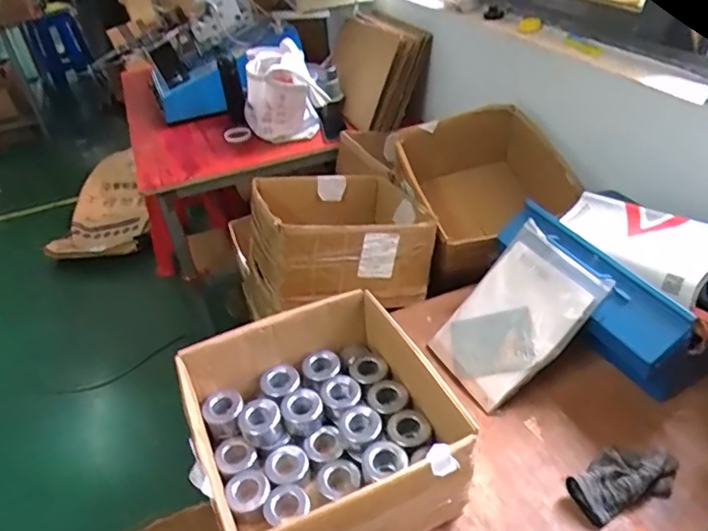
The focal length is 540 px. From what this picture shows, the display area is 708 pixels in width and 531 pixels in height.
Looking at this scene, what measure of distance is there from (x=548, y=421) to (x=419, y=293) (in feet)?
1.146

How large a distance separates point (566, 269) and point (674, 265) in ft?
0.488

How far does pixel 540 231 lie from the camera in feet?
3.015

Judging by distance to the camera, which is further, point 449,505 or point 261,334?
point 261,334

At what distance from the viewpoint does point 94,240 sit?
2472 millimetres

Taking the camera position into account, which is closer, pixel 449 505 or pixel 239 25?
pixel 449 505

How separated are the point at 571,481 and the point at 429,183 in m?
0.719

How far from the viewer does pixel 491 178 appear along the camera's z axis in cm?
135.2

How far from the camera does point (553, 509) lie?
75.4 centimetres

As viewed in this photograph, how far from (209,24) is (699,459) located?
1758mm

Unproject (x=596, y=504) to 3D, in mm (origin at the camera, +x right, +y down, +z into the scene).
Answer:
(322, 317, 728)

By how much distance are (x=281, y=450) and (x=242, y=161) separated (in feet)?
3.517

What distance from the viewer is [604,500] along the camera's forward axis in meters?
0.734

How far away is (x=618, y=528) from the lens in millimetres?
731

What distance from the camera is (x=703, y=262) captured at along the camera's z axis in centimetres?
79.3

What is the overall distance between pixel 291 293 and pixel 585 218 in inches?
21.96

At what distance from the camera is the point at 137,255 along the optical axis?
235.8 centimetres

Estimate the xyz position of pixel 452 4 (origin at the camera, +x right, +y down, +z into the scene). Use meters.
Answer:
(0.260, -0.691, 1.444)

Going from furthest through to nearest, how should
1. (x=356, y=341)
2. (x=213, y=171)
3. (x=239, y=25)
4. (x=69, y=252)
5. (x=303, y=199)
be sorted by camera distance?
(x=69, y=252) → (x=239, y=25) → (x=213, y=171) → (x=303, y=199) → (x=356, y=341)

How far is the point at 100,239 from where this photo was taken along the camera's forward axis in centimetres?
247.2

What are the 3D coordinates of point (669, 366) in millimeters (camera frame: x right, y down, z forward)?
(454, 146, 790)

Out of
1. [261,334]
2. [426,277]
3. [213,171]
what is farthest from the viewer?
[213,171]

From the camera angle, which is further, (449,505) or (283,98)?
(283,98)
